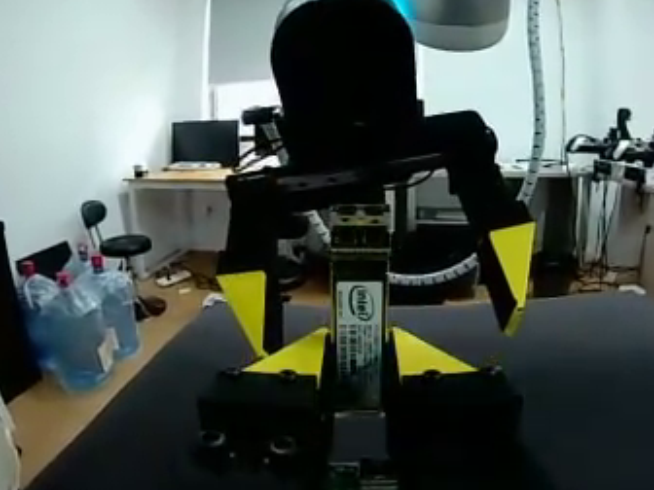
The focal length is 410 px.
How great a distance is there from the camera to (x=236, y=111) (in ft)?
9.91

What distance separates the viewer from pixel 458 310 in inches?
22.47

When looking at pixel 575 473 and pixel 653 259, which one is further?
pixel 653 259

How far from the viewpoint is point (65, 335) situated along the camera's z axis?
1420 millimetres

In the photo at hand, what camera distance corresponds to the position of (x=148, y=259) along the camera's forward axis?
285.4 cm

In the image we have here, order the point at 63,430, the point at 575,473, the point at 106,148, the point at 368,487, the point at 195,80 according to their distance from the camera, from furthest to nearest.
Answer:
the point at 195,80, the point at 106,148, the point at 63,430, the point at 575,473, the point at 368,487

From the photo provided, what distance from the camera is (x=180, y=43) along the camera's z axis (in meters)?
2.94

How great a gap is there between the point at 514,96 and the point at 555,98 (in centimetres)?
31.9

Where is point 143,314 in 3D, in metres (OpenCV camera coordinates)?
(-1.062, 0.430, 2.193)

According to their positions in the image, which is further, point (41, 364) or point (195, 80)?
point (195, 80)

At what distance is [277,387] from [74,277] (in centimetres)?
198.3

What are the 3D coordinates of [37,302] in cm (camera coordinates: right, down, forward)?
(-123.3, 29.9, 142.9)

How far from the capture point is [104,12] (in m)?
2.04

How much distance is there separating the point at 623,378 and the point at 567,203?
242.7cm

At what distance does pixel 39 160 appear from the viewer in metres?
1.81

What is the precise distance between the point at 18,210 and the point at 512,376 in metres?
2.24

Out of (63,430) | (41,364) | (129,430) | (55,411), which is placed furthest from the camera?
(41,364)

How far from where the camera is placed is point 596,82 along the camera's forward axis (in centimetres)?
231.1

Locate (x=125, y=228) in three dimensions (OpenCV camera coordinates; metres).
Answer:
(-1.409, -0.070, 2.627)

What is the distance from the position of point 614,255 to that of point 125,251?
8.971 ft

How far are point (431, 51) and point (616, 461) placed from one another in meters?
2.82

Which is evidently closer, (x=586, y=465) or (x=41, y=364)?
(x=586, y=465)

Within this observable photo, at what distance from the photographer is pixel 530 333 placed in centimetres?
47.7
